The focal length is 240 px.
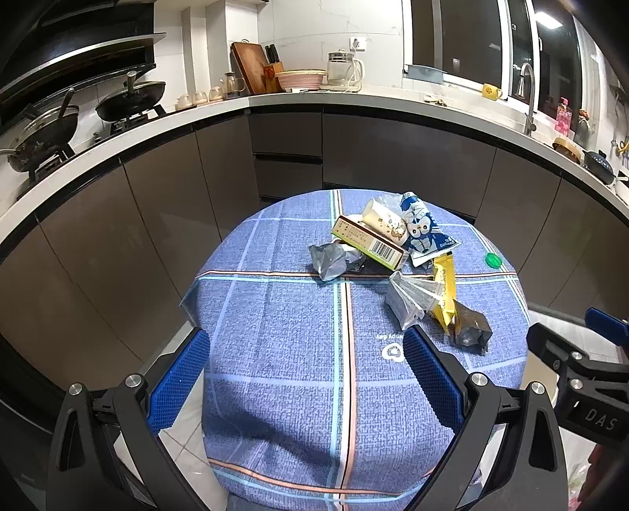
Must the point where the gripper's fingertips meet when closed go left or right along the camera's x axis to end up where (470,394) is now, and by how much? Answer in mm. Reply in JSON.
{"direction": "right", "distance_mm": 55}

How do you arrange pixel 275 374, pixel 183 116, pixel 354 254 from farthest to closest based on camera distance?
pixel 183 116 → pixel 354 254 → pixel 275 374

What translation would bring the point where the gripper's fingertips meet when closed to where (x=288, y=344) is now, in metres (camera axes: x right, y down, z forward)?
(-0.024, 0.060, 0.144)

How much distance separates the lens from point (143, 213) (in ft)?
2.073

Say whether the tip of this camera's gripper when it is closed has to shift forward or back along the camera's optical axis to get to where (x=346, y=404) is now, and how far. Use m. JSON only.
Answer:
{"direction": "forward", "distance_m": 0.084}

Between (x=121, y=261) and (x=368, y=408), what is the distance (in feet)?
2.552

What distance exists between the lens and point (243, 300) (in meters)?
0.326

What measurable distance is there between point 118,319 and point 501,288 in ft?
3.383

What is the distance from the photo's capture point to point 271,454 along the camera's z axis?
20.6 cm

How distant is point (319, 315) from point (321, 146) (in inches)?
32.51

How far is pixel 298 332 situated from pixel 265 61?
61.83 inches

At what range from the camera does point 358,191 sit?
0.576 m

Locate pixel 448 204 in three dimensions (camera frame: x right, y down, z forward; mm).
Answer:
(557, -238, 829)

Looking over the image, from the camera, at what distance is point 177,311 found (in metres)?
0.889

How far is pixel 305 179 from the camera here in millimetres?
1052

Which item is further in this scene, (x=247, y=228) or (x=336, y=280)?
(x=247, y=228)

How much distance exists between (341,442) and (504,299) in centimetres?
33.1

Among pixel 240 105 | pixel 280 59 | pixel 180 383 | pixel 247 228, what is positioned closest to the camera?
pixel 180 383

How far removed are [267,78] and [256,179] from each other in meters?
0.686

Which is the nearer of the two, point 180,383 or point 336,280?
point 180,383

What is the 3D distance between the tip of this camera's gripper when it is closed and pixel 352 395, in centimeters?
14.4

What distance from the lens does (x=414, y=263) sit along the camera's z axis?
35.5 cm

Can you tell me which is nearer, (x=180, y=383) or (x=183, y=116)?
(x=180, y=383)

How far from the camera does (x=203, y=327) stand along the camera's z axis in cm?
29.2

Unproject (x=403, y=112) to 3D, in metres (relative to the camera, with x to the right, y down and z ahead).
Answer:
(0.339, -0.545, 0.688)

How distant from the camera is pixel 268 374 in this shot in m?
0.243

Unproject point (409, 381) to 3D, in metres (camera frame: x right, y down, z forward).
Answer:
(0.112, 0.130, 0.228)
